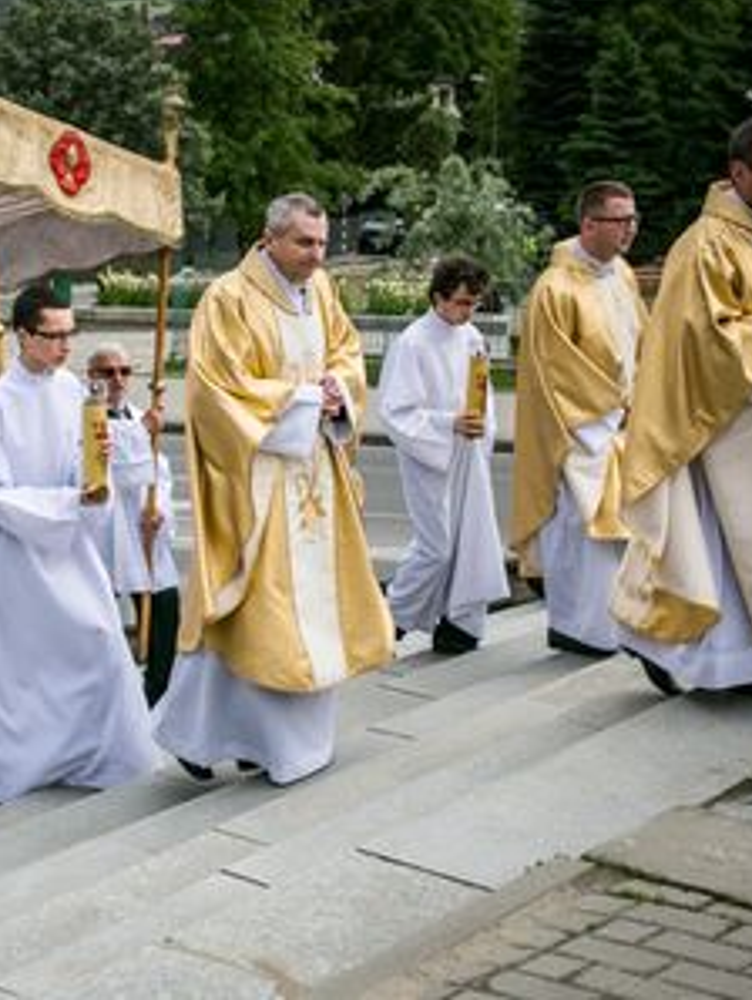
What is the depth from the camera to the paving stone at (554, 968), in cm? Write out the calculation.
Opposite edges: (523, 969), (586, 962)
Actual size across the view ~ 14.1 cm
Size in pixels = sqrt((586 - 523)**2 + (969 - 962)**2) = 63 px
Focal length ~ 1860 px
Distance from the camera = focal length * actual size / size in pixels = 1860 * 14.1 / 63 = 416.3 cm
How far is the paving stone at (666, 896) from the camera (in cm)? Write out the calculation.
Opposite edges: (613, 885), (707, 905)
Actual size across the view ~ 23.3 cm
Size in pixels = sqrt((707 - 613)**2 + (905 - 885)**2) = 96 px
Distance from the camera = focal length * actual size / size in pixels = 1860 * 23.3 / 96 = 451.4 cm
